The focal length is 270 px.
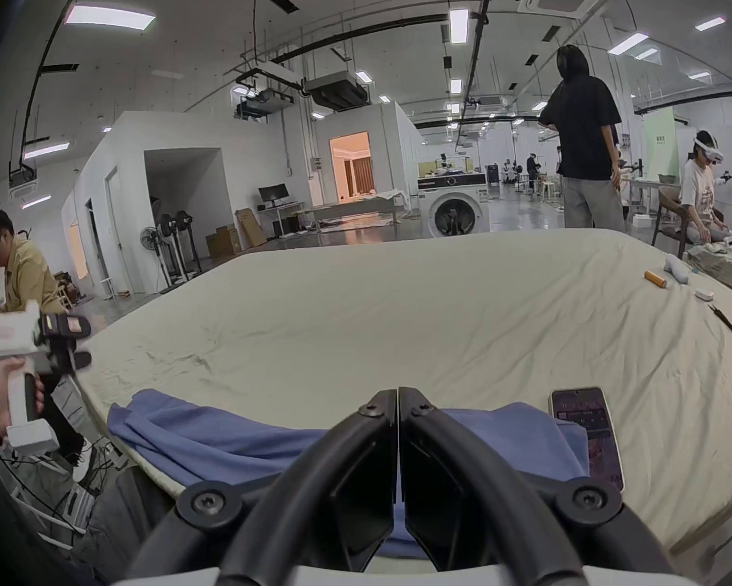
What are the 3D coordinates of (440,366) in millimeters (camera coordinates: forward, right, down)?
(378, 107, 110)

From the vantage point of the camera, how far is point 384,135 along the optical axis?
6298 mm

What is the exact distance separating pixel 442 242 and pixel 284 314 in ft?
2.220

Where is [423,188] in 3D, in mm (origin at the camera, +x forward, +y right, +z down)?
(2080, 467, -872)

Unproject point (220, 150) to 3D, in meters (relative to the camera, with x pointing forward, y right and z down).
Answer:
(4.783, -3.246, -2.967)

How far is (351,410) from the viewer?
0.335m

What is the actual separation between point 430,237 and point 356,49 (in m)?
7.563

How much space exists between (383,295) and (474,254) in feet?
1.234

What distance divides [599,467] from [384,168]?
24.184 feet

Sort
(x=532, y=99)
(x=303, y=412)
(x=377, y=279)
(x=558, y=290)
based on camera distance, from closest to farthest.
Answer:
1. (x=303, y=412)
2. (x=558, y=290)
3. (x=377, y=279)
4. (x=532, y=99)

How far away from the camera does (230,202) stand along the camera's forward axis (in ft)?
17.047

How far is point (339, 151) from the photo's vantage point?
22.548 feet

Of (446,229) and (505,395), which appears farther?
(446,229)

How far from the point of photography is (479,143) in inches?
278.13

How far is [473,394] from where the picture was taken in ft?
1.020

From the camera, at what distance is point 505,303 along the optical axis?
1.617 feet

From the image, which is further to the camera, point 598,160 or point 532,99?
point 532,99

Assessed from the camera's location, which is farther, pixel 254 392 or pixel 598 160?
pixel 598 160

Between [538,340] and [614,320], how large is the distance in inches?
6.63

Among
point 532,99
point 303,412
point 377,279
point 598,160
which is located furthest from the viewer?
point 532,99

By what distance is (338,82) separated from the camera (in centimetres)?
470.8

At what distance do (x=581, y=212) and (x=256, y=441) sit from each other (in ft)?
6.082

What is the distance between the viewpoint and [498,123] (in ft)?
21.807
